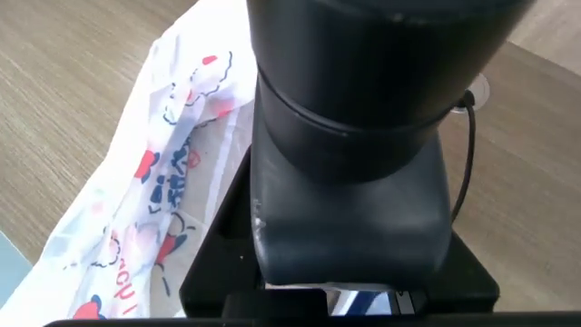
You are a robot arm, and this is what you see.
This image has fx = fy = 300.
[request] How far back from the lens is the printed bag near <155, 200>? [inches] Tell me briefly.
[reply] The printed bag near <155, 200> sits about 10.9 inches away.
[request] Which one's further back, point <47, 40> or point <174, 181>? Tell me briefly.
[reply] Point <47, 40> is farther.
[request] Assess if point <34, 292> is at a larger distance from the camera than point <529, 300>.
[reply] Nope
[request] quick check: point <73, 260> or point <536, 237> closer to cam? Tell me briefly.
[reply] Point <73, 260>, I think.
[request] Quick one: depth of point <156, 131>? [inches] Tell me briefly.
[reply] That's 10.4 inches.
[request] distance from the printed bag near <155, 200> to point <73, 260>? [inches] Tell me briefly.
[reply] That's roughly 3.0 inches.
